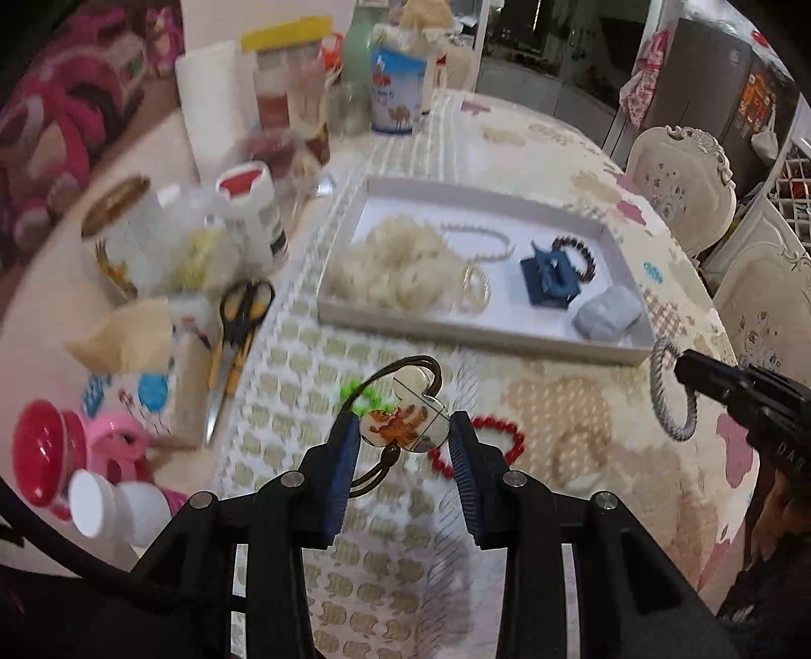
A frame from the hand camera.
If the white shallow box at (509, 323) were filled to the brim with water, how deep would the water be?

approx. 3 cm

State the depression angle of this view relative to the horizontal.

approx. 57°

